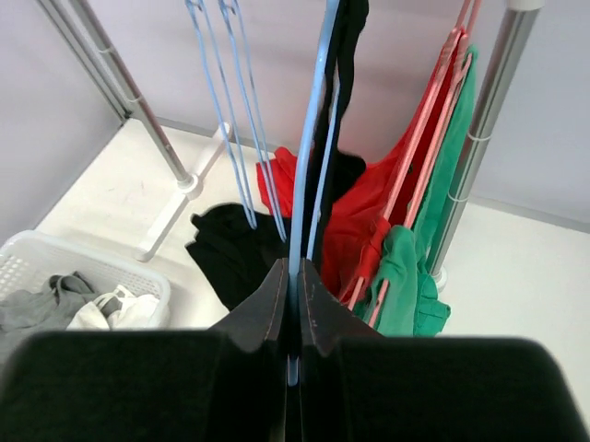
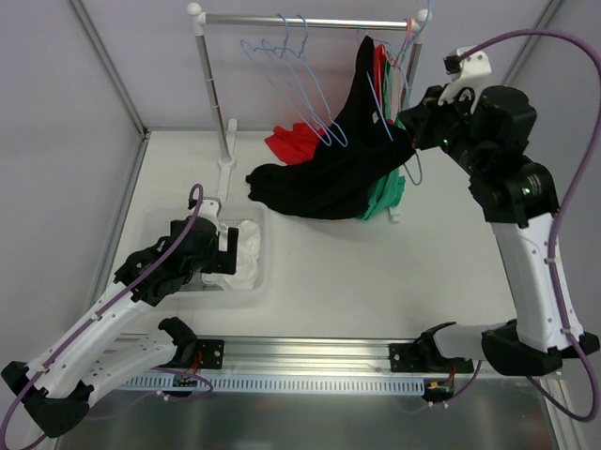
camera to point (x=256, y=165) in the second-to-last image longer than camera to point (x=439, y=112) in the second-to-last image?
Yes

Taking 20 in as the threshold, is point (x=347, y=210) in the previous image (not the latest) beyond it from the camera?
Yes

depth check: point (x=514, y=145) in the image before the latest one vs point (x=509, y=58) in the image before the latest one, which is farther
Point (x=514, y=145) in the image before the latest one

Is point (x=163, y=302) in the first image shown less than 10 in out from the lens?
No

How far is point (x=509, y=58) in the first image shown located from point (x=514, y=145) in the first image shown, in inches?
15.0 in

